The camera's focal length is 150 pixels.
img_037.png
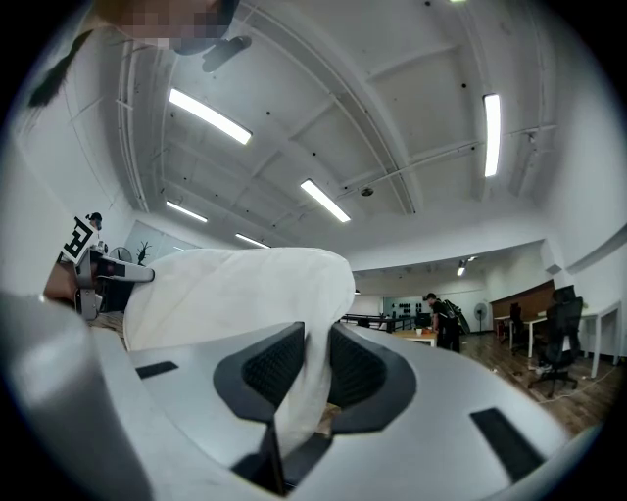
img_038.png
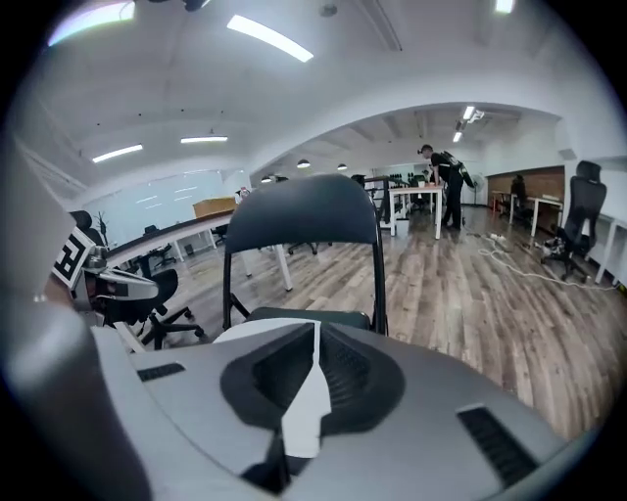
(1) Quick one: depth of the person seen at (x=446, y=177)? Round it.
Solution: 1.8 meters
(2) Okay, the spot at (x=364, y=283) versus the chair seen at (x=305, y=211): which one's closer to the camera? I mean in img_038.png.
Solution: The chair seen at (x=305, y=211)
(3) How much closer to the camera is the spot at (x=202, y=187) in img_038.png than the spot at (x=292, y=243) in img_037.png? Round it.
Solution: 2.0 meters
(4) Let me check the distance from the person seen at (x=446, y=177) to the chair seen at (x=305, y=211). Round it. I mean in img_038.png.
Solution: 2.9 meters
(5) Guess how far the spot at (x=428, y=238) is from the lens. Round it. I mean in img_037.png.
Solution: 2.7 meters
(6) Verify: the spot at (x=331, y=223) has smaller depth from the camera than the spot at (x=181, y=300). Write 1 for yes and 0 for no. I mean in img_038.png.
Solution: 1
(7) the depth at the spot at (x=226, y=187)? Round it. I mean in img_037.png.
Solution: 3.6 meters
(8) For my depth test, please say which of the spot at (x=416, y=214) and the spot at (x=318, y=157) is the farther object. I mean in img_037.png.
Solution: The spot at (x=416, y=214)
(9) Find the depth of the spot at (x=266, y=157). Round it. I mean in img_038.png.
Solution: 3.9 meters
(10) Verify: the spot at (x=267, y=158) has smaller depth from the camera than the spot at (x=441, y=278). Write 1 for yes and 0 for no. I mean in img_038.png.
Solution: 0
